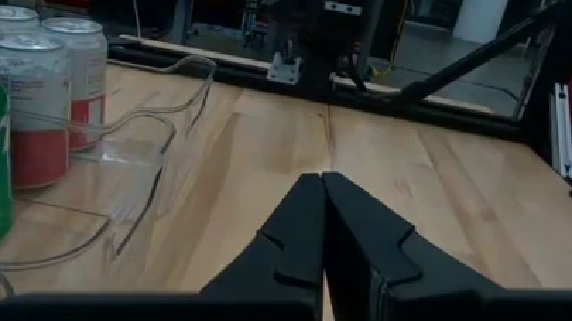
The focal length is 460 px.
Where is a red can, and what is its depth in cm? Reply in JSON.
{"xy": [30, 55], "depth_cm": 34.7}
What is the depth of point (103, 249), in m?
0.345
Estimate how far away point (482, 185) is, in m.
0.570
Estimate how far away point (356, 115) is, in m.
0.733
